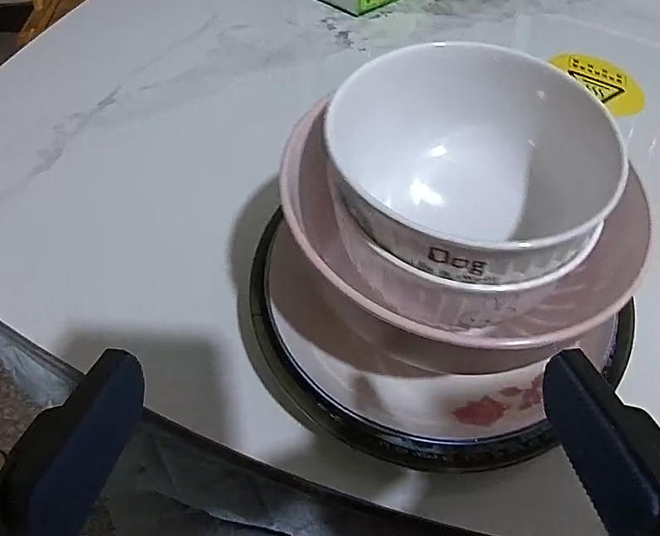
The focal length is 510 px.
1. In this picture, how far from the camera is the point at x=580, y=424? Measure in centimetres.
9.1 cm.
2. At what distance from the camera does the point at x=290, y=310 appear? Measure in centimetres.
22.5 cm.
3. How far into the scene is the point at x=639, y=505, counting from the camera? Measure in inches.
2.6 in.
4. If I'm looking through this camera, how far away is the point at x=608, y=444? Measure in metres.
0.079 m.
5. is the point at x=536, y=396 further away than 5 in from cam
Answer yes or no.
Yes.
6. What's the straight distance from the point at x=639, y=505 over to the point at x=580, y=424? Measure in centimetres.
2.6 cm.
